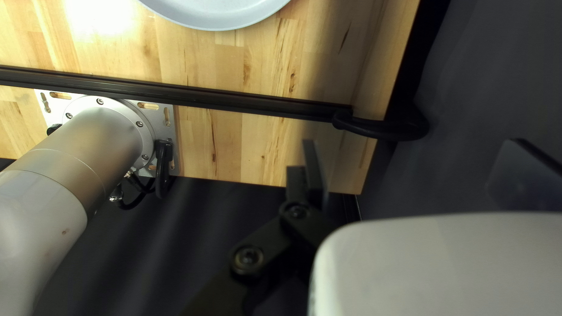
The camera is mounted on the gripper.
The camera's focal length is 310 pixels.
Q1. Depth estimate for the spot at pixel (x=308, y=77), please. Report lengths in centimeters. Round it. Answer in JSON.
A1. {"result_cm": 39}

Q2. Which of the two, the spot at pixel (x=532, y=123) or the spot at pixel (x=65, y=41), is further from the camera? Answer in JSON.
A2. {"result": "spot at pixel (x=65, y=41)"}

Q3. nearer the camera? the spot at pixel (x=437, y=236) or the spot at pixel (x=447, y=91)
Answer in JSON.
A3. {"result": "spot at pixel (x=437, y=236)"}

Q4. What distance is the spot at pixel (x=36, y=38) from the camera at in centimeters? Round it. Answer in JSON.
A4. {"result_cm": 38}

